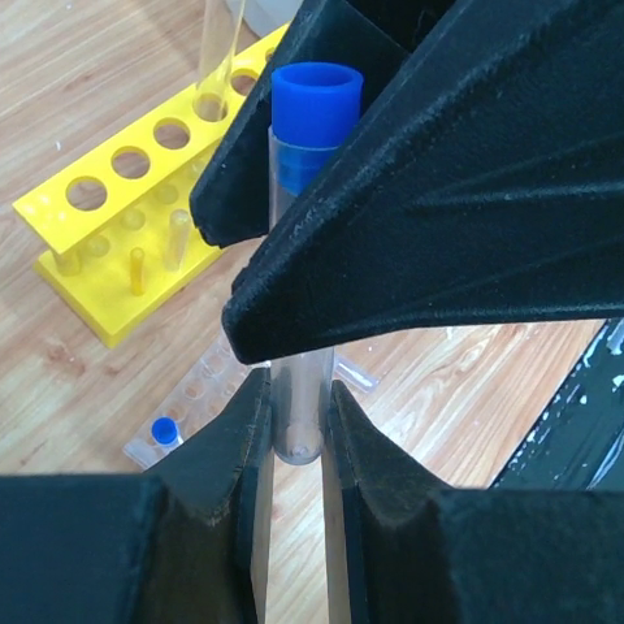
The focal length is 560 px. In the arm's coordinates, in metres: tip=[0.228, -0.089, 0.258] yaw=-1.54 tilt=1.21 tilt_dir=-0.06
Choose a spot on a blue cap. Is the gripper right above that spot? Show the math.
Blue cap: pixel (317, 87)
Spot straight below the gripper: (299, 387)
Gap right in the picture ≈ -0.016 m, after correcting for the viewing angle (in raw pixels, the point is right of the landing spot)
Gap up in the picture ≈ 0.027 m
Picture right, in the arm's axes = (cos(yaw), sin(yaw)) = (cos(-1.54), sin(-1.54)) = (0.031, -1.000)
Picture up, in the arm's axes = (-sin(yaw), cos(yaw)) = (1.000, 0.031)
Move = gap right × picture right + gap up × picture up = -0.016 × (0.031, -1.000) + 0.027 × (1.000, 0.031) = (0.027, 0.017) m
Target = tip + move = (0.228, -0.089) + (0.027, 0.017) = (0.255, -0.072) m
Length of the move = √(0.027² + 0.017²) = 0.032 m
Lined up (within 0.02 m)? 0.032 ≥ 0.02, so no
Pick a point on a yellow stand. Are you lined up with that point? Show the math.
Yellow stand: pixel (99, 211)
Spot straight below the gripper: (299, 387)
Gap right in the picture ≈ -0.081 m
Gap up in the picture ≈ 0.124 m
Picture right, in the arm's axes = (cos(yaw), sin(yaw)) = (cos(-1.54), sin(-1.54)) = (0.031, -1.000)
Picture up, in the arm's axes = (-sin(yaw), cos(yaw)) = (1.000, 0.031)
Move = gap right × picture right + gap up × picture up = -0.081 × (0.031, -1.000) + 0.124 × (1.000, 0.031) = (0.121, 0.085) m
Target = tip + move = (0.228, -0.089) + (0.121, 0.085) = (0.349, -0.004) m
Length of the move = √(0.121² + 0.085²) = 0.148 m
Lined up (within 0.02 m)? 0.148 ≥ 0.02, so no
